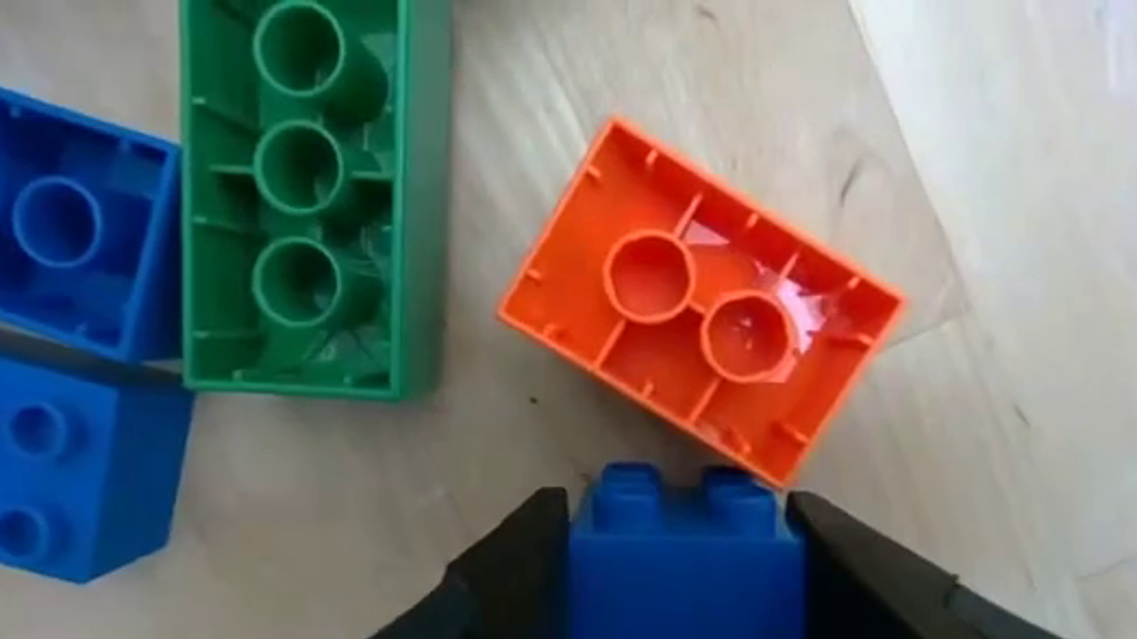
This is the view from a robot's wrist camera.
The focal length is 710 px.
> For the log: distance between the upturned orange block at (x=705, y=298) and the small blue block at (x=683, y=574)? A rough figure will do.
approximately 4cm
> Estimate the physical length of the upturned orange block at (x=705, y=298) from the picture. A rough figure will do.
approximately 5cm
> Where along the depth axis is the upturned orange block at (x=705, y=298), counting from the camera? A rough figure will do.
approximately 10cm
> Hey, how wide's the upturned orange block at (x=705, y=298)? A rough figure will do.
approximately 3cm
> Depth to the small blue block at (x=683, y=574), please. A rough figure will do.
approximately 9cm
